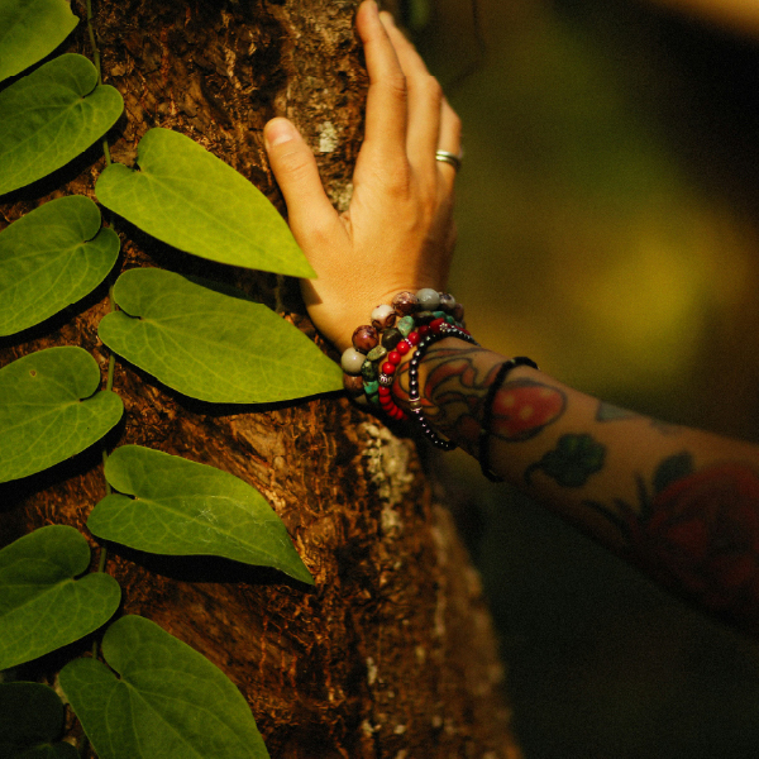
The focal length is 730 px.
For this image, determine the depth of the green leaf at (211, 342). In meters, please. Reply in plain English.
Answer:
The green leaf at (211, 342) lies at roughly 0.330 meters from the camera.
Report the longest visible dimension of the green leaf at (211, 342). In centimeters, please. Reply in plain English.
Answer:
Tip to tip, the green leaf at (211, 342) measures about 10.8 centimeters.
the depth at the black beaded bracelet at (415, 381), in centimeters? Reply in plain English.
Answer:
The distance between the lens and the black beaded bracelet at (415, 381) is 35.0 centimeters.
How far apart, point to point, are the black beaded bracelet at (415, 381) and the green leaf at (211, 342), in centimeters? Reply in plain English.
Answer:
The segment joining the black beaded bracelet at (415, 381) and the green leaf at (211, 342) has a length of 9.7 centimeters.
